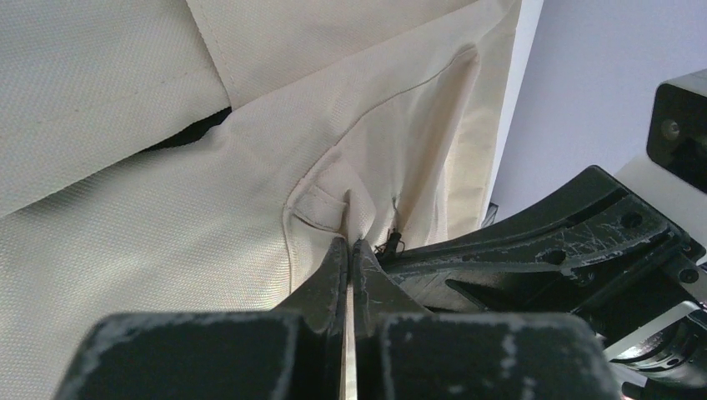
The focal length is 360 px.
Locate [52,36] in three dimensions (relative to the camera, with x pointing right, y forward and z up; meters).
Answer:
(-0.077, 0.090, 0.042)

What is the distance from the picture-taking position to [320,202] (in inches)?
6.34

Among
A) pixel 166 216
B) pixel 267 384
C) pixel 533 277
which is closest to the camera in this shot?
pixel 267 384

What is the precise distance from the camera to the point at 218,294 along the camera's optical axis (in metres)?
0.13

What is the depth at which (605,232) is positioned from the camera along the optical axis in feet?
0.50

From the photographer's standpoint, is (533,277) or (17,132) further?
(533,277)

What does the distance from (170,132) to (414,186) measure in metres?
0.15

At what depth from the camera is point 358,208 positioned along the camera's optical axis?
176 millimetres

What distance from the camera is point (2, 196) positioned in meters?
0.09

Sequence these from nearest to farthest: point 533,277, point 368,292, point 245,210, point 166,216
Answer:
point 368,292, point 166,216, point 245,210, point 533,277

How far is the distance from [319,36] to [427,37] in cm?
7.3

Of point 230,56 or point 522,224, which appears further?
point 522,224

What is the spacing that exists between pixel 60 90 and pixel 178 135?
3.3cm

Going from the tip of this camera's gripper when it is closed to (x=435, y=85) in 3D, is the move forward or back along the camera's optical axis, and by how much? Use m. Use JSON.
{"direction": "forward", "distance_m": 0.069}

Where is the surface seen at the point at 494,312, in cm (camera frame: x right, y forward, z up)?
(6.7, 17.1, -5.3)

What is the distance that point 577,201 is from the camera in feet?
0.56

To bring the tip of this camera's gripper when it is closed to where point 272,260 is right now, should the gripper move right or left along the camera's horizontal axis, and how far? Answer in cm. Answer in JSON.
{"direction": "left", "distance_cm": 3.2}

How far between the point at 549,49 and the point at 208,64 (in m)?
0.60

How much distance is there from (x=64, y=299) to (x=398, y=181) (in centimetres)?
15.6

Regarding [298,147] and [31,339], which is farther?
[298,147]

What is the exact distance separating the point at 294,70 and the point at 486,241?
11.7 cm

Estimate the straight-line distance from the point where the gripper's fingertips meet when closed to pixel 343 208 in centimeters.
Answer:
2.8

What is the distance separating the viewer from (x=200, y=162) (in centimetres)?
12.0

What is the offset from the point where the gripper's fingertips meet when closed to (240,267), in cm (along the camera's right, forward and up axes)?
(-4.2, -1.3, -0.7)

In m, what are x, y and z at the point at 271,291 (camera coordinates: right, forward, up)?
(-0.035, 0.150, -0.038)

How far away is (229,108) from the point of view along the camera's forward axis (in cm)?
13.0

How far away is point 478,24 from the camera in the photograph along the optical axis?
21.8 cm
